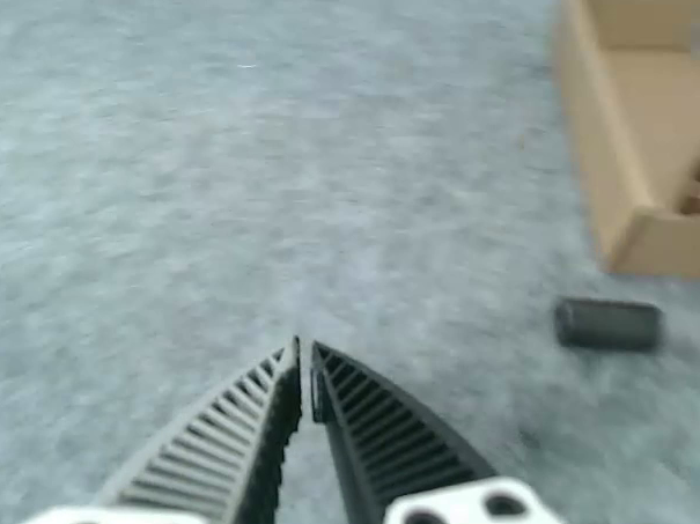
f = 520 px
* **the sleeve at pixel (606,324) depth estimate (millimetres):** 172
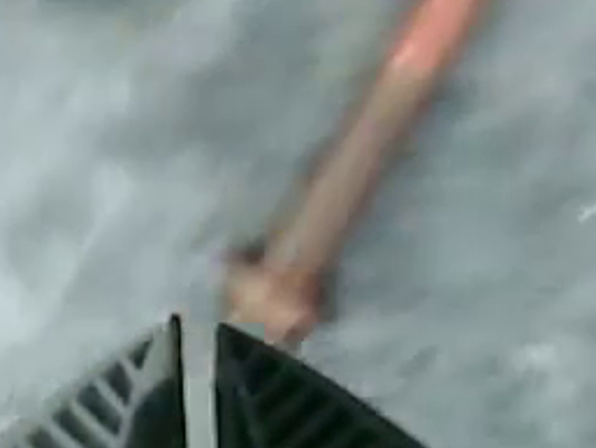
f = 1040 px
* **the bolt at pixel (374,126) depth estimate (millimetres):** 157
